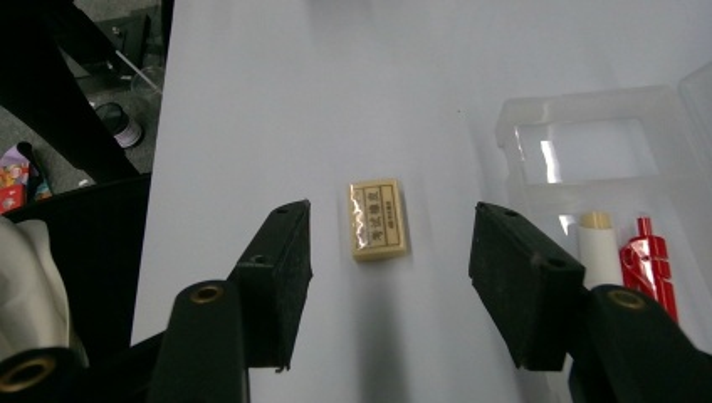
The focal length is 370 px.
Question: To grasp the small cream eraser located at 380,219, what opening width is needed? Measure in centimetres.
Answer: Just about 2.2 centimetres.

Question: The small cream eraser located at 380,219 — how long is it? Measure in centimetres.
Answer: Around 3.4 centimetres long.

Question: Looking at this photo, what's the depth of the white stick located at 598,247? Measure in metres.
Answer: Somewhere near 0.141 metres.

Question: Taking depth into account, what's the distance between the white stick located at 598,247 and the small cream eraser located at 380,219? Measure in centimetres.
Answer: About 8.6 centimetres, straight-line.

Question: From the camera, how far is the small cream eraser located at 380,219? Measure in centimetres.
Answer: 15.4 centimetres from the camera.

